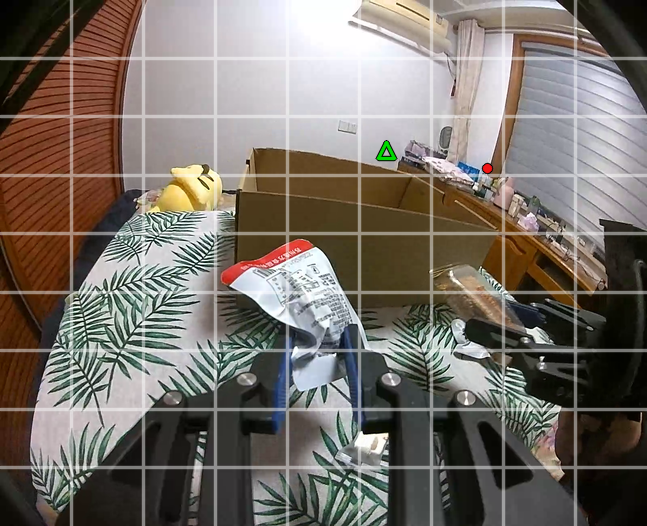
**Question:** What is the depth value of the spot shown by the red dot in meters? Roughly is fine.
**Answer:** around 1.6 m

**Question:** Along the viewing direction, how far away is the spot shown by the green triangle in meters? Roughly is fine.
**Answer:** around 2.1 m

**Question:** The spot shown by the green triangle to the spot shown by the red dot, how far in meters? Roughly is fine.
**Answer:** around 0.9 m

